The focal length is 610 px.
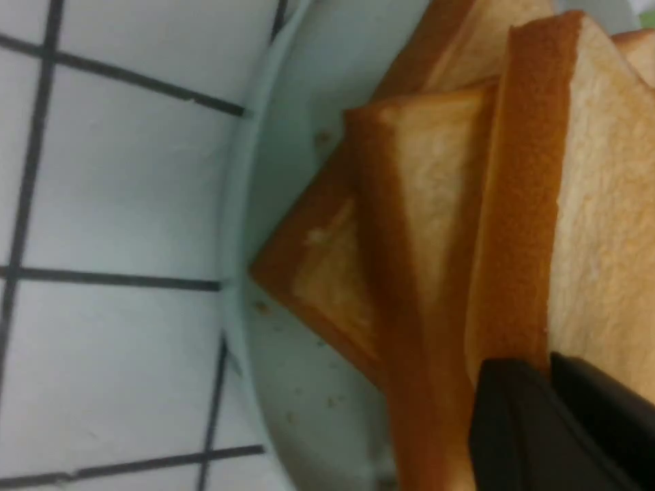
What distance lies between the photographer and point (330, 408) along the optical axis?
0.536 feet

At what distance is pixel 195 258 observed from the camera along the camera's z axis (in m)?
0.133

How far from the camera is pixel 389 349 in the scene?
141 mm

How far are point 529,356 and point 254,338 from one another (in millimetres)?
61

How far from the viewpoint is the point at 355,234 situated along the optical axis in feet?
0.448

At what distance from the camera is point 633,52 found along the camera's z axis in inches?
7.17

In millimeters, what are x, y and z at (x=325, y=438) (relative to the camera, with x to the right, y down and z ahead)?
(-1, 51, 162)

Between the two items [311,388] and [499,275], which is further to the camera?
[311,388]

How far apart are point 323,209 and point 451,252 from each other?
2.9 cm

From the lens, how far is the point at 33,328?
111mm

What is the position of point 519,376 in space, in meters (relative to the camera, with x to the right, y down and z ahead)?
(0.033, 0.023, 0.108)

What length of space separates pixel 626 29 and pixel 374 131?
138 mm

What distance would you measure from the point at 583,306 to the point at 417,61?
0.070 meters

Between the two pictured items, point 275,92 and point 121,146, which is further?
point 275,92

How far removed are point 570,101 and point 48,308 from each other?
0.107 meters

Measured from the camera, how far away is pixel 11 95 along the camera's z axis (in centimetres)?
10.5

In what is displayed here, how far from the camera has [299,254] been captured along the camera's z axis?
0.438 ft

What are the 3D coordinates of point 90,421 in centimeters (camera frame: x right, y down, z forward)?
(-4.7, 3.5, 12.0)

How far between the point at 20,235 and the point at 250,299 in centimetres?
5.1

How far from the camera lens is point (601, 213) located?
0.133 meters
